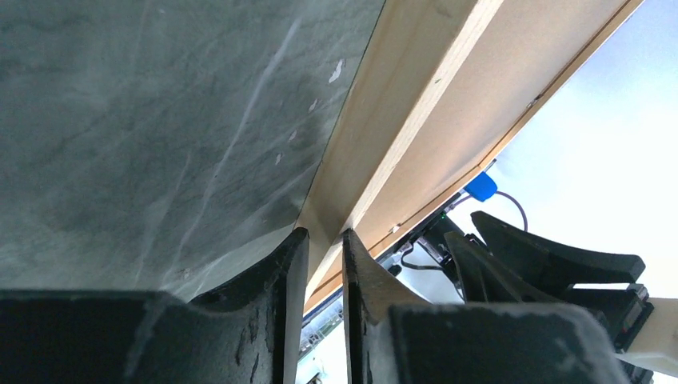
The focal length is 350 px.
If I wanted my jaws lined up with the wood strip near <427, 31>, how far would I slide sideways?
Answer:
2.6 cm right
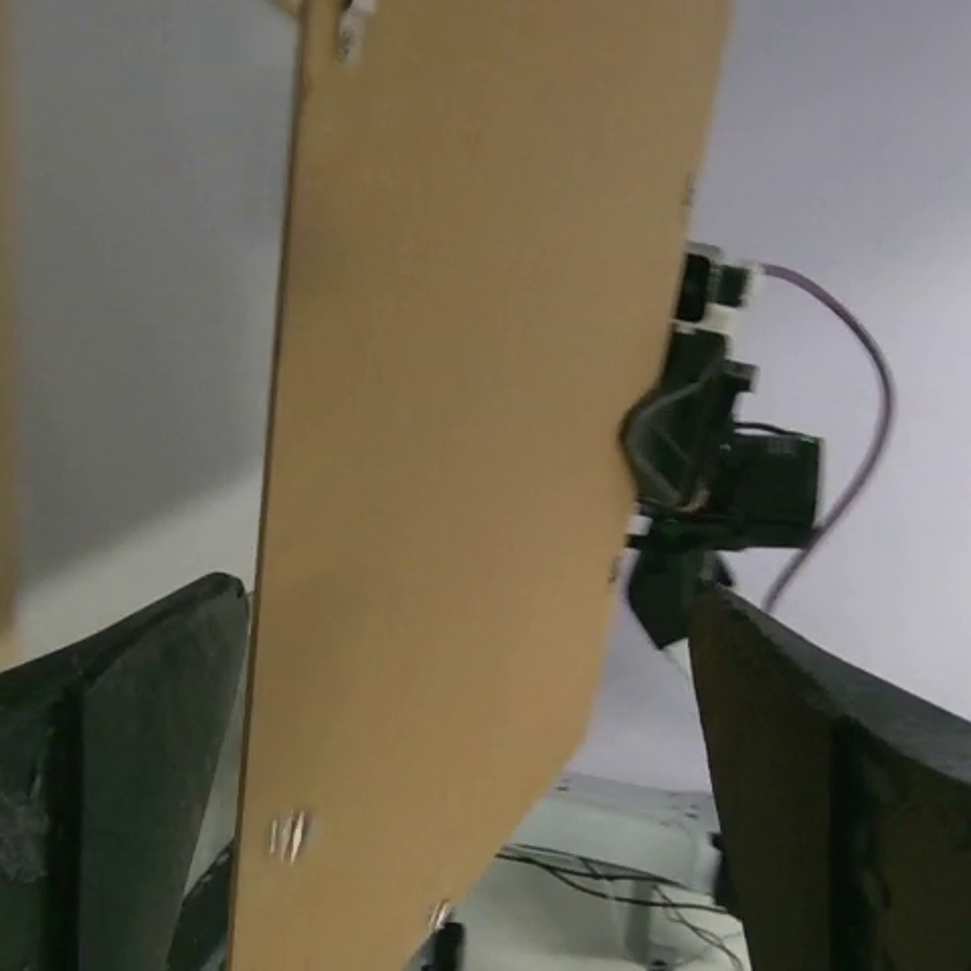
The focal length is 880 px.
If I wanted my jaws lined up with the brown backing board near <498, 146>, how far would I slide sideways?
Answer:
0.4 cm right
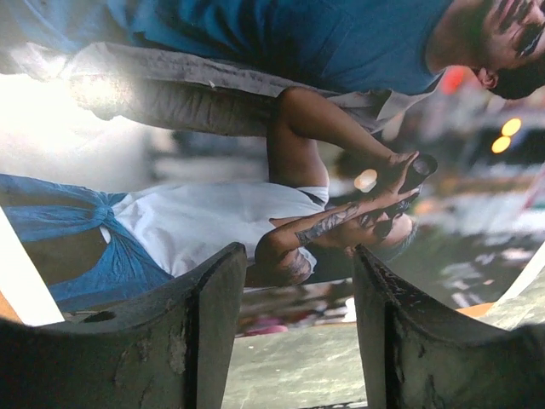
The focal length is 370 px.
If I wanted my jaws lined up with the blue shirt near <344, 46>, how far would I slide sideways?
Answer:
1.6 cm right
